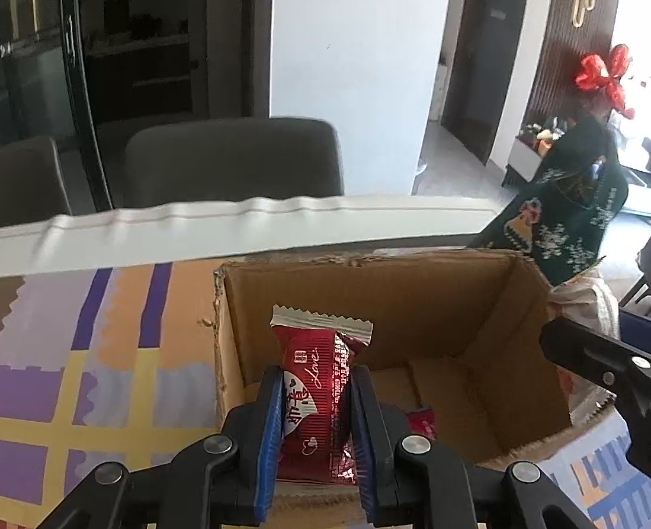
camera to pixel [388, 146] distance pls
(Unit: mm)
That's 1384 mm.
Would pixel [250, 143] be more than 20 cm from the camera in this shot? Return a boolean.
true
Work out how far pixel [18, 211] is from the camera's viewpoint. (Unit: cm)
Close to 55.3 cm.
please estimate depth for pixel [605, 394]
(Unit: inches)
4.3 in.
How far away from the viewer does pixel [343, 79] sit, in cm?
It's about 117.1 cm away.
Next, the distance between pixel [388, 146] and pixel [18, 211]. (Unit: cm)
Around 126.6 cm.
